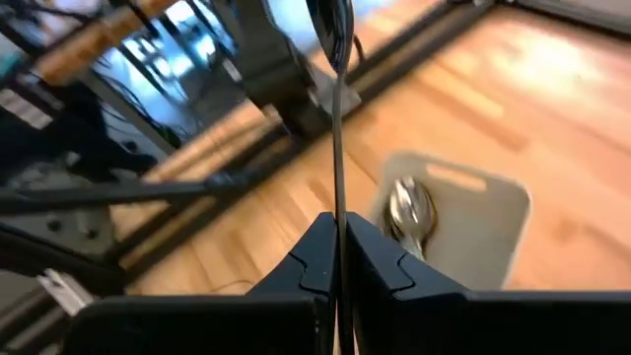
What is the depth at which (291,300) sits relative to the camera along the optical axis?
0.035 metres

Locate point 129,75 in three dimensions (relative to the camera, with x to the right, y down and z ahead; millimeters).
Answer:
(-1291, -700, 2239)

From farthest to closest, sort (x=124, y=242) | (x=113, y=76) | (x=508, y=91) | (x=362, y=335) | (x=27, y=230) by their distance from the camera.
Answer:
(x=113, y=76) > (x=124, y=242) > (x=508, y=91) > (x=27, y=230) > (x=362, y=335)

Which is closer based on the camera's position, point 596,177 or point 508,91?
point 596,177

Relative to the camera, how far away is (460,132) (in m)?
0.411

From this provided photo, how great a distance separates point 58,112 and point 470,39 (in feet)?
5.000

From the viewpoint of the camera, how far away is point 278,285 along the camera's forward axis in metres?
0.061

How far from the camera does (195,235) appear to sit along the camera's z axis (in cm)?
47.2

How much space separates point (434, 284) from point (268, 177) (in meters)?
0.427

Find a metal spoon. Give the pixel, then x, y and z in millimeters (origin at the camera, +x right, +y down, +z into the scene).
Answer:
(409, 209), at (102, 37, 339)

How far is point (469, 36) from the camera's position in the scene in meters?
0.495

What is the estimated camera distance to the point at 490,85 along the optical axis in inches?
17.11

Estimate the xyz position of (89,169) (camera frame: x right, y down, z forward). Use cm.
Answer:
(-119.6, -3.0, 169.7)

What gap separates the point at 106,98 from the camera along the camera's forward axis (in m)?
1.231

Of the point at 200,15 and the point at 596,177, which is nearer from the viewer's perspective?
the point at 596,177

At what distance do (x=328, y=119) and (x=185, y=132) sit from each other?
1.565m

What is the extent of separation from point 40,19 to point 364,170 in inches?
66.19

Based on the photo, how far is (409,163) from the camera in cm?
35.6

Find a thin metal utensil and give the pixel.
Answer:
[337, 108]
